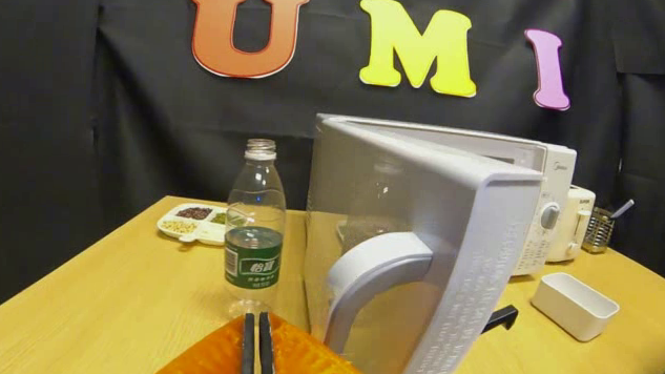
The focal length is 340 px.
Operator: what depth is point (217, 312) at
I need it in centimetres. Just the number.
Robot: 32.6
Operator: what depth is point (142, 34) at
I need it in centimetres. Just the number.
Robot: 65.7
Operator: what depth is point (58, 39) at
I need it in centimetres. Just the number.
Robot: 49.5
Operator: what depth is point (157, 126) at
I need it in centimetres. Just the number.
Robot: 72.7
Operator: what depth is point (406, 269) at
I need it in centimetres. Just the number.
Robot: 13.4
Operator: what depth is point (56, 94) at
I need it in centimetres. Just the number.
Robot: 53.6
